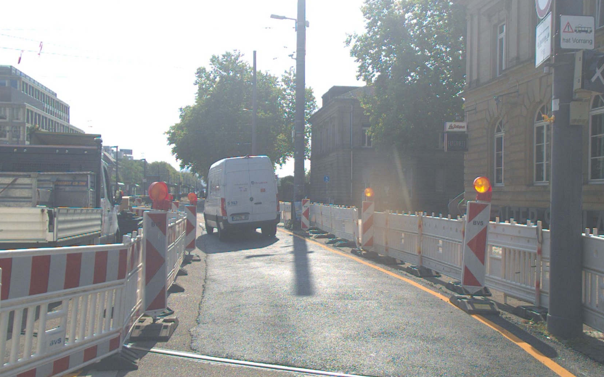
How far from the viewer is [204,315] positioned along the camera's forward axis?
647 centimetres

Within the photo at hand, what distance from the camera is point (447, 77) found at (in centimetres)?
4594

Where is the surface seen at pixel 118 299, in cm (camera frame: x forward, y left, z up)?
(510, 158, -91)

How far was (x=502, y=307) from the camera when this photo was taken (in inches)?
291

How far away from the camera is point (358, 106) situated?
54.5 meters

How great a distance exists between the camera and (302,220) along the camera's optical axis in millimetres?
21129

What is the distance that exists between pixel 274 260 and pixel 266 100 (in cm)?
6002

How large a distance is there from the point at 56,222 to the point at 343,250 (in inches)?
334

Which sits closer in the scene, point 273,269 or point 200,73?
point 273,269

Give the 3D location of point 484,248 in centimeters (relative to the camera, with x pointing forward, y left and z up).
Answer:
(736, -231, -73)

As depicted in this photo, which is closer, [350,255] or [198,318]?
[198,318]

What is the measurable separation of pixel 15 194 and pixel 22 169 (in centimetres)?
213

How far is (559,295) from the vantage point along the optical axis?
6230 millimetres

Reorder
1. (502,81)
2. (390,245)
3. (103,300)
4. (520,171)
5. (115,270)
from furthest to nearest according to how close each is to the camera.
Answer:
(502,81) → (520,171) → (390,245) → (115,270) → (103,300)

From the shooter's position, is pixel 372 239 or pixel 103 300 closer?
pixel 103 300

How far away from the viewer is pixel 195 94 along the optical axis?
262 feet

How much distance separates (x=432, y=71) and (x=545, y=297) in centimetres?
3767

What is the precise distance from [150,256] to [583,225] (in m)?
14.5

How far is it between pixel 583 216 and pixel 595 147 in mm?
2342

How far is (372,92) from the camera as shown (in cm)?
5605

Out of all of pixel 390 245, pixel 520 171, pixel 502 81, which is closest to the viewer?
pixel 390 245

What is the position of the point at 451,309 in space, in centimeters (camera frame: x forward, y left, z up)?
(709, -183, -141)

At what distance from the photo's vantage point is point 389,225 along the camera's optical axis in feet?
43.5
